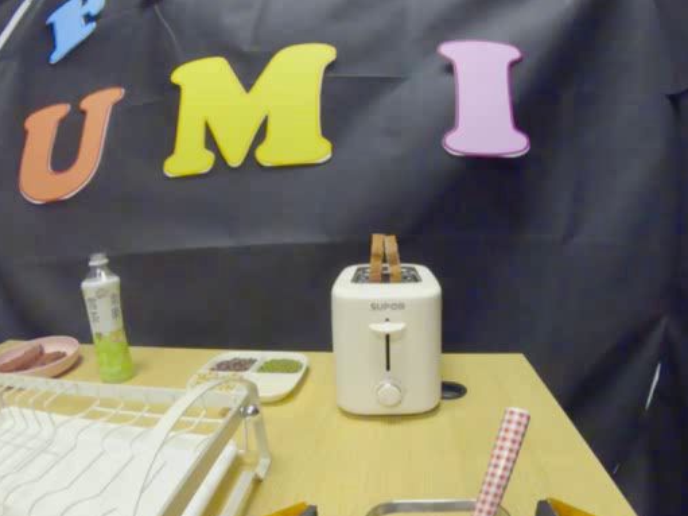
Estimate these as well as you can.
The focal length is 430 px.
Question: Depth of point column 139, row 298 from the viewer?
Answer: I'd estimate 89 centimeters.

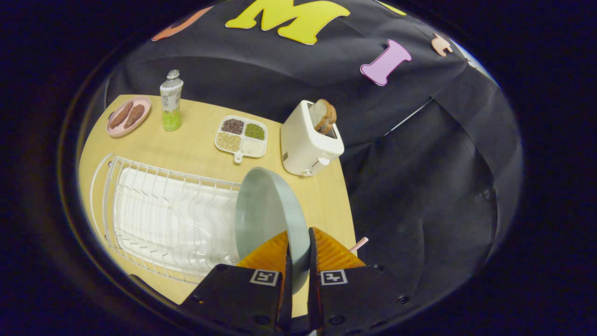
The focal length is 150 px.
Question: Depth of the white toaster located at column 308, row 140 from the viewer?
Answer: I'd estimate 39 centimeters.

